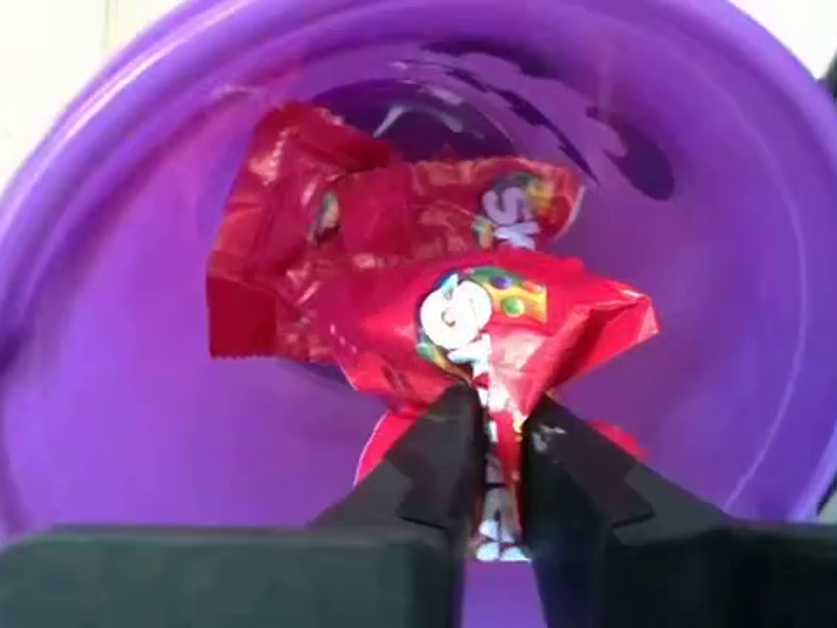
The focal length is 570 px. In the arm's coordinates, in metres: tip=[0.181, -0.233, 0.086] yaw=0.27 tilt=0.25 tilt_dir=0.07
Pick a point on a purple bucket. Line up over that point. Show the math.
Purple bucket: at (95, 419)
Where the gripper would land: (409, 268)
Gap right in the picture ≈ -0.069 m
Gap up in the picture ≈ 0.009 m (as if seen from straight overhead; perspective puts the point's pixel below the landing spot)
Picture right, in the arm's axes = (cos(yaw), sin(yaw)) = (cos(0.27), sin(0.27)) = (0.964, 0.267)
Picture up, in the arm's axes = (-sin(yaw), cos(yaw)) = (-0.267, 0.964)
Move = gap right × picture right + gap up × picture up = -0.069 × (0.964, 0.267) + 0.009 × (-0.267, 0.964) = (-0.069, -0.010) m
New position = tip + move = (0.181, -0.233) + (-0.069, -0.010) = (0.112, -0.243) m
Length of the move = √((-0.069)² + (-0.010)²) = 0.070 m
Lined up before moving (within 0.02 m)? 0.070 ≥ 0.02, so no
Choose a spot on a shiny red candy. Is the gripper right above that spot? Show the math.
Shiny red candy: at (487, 332)
Where the gripper would land: (409, 268)
Gap right in the picture ≈ -0.005 m (as if seen from straight overhead; perspective puts the point's pixel right of the landing spot)
Gap up in the picture ≈ 0.021 m (as if seen from straight overhead; perspective puts the point's pixel below the landing spot)
Picture right, in the arm's axes = (cos(yaw), sin(yaw)) = (cos(0.27), sin(0.27)) = (0.964, 0.267)
Picture up, in the arm's axes = (-sin(yaw), cos(yaw)) = (-0.267, 0.964)
Move = gap right × picture right + gap up × picture up = -0.005 × (0.964, 0.267) + 0.021 × (-0.267, 0.964) = (-0.010, 0.019) m
New position = tip + move = (0.181, -0.233) + (-0.010, 0.019) = (0.171, -0.214) m
Length of the move = √((-0.010)² + 0.019²) = 0.021 m
Lined up (within 0.02 m)? 0.021 ≥ 0.02, so no
